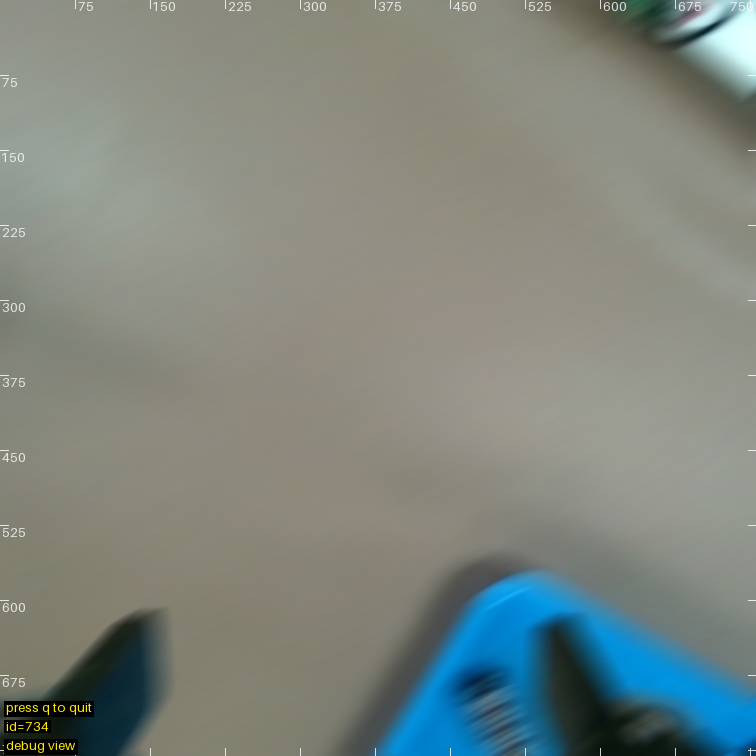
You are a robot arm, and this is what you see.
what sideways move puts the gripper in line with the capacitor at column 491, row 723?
Approximately 8.1 centimetres to the right.
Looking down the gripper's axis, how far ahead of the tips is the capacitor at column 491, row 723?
26.4 centimetres or so.
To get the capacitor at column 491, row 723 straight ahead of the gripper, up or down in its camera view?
Down in the wrist-cam view.
